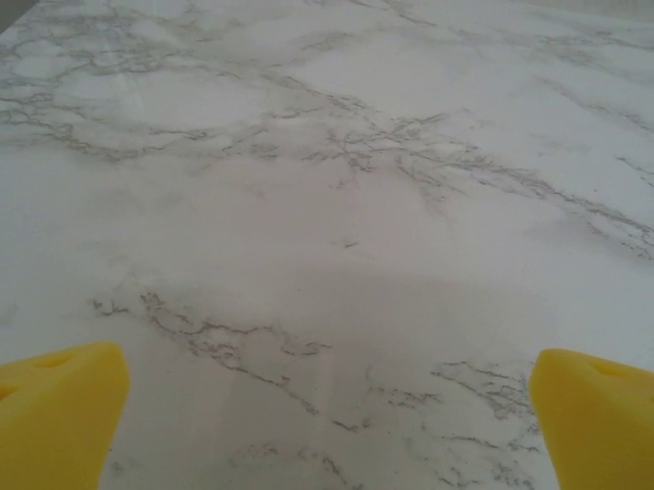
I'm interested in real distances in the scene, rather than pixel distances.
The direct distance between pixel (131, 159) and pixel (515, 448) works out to 21.6cm.
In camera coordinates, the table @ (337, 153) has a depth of 22.2cm.
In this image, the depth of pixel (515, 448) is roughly 14.4cm.
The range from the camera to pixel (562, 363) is 8.8cm.
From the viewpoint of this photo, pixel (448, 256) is 18.9cm away.
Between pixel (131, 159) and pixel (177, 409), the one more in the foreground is pixel (177, 409).
